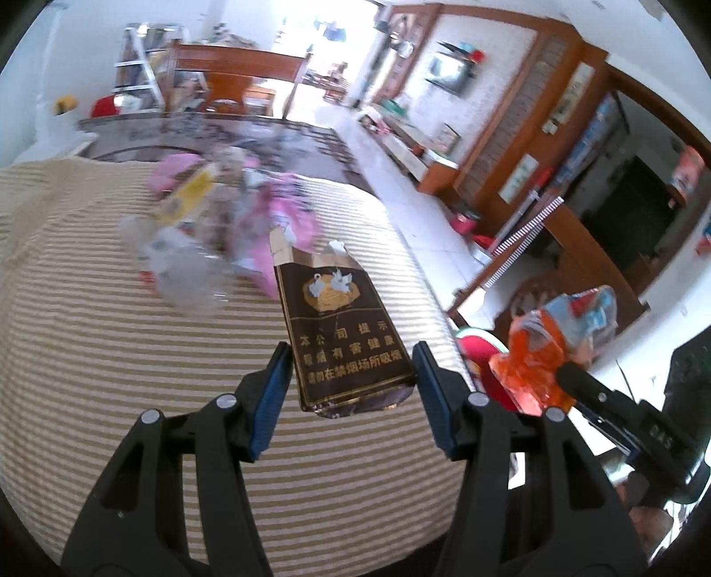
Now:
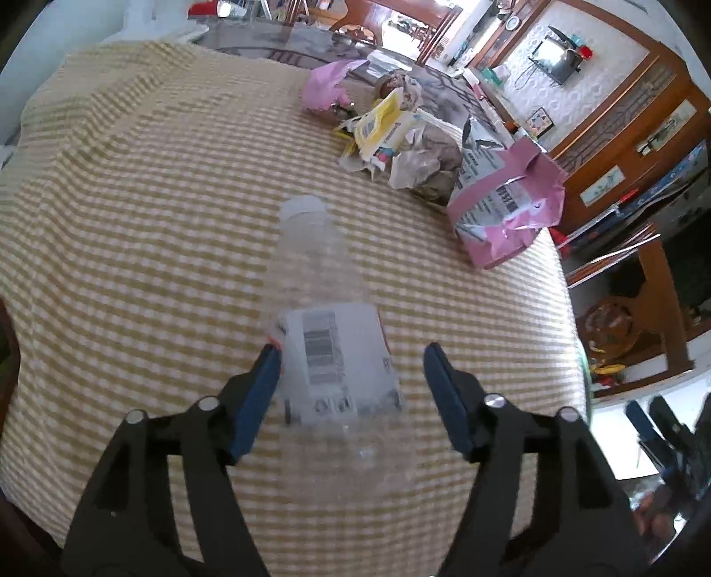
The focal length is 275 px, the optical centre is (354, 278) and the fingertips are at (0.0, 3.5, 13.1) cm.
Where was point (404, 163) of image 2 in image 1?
[199, 228]
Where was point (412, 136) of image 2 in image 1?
[207, 203]
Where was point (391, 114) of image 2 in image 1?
[201, 189]
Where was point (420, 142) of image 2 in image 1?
[209, 206]
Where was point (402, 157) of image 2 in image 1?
[197, 225]
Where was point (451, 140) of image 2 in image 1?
[230, 195]
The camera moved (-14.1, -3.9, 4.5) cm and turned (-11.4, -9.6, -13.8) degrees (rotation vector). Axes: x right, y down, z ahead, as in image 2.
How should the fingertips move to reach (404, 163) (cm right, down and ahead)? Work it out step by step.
Same point in image 1: (199, 228)
Lens distortion: too large to triangulate
Estimated depth ≈ 21.8 cm
Right of the camera ≈ 4.3 cm
Down from the camera ≈ -10.0 cm
From the fingertips = (right, down, depth) - fingertips = (4.3, -10.0, 21.8) - (0.0, 3.5, 13.1) = (4.3, -13.5, 8.7) cm
Between the fingers? no
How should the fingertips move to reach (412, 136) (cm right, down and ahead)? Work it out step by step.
Same point in image 1: (207, 203)
Lens distortion: too large to triangulate
Estimated depth ≈ 22.1 cm
Right of the camera ≈ 5.3 cm
Down from the camera ≈ -12.9 cm
From the fingertips = (right, down, depth) - fingertips = (5.3, -12.9, 22.1) - (0.0, 3.5, 13.1) = (5.3, -16.4, 9.0) cm
Between the fingers? no
